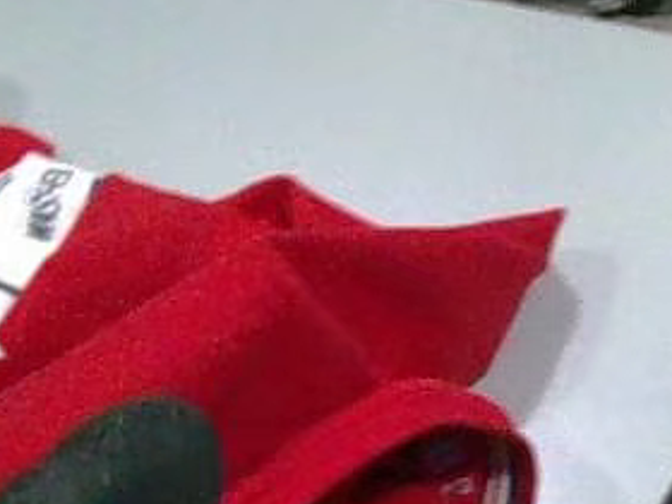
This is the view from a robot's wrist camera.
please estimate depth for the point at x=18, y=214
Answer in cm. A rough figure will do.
30
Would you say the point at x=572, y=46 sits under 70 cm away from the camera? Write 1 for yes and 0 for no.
1
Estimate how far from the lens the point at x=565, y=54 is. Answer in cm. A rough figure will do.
48
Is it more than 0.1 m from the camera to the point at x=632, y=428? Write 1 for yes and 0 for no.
1
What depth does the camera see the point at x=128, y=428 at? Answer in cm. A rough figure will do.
8
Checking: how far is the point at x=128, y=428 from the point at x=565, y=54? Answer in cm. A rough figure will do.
43
